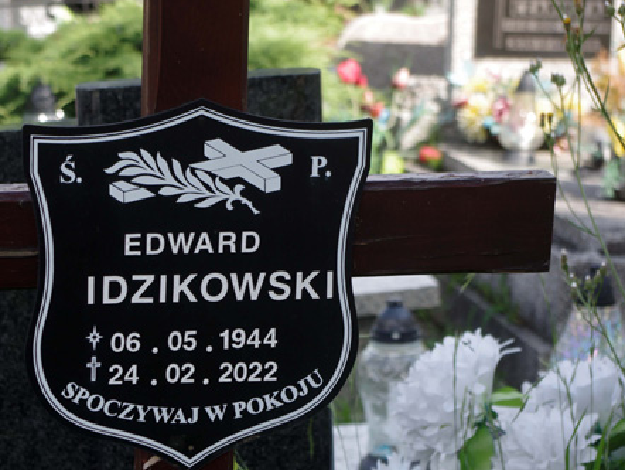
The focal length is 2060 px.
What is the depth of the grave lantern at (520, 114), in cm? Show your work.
Opposite edges: (536, 84), (507, 156)
Actual size ≈ 19.7 cm
Apparent size = √((536 - 507)² + (156 - 84)²) = 78 px
Distance from the camera = focal length × actual size / apparent size = 2060 × 19.7 / 78 = 520.3 cm
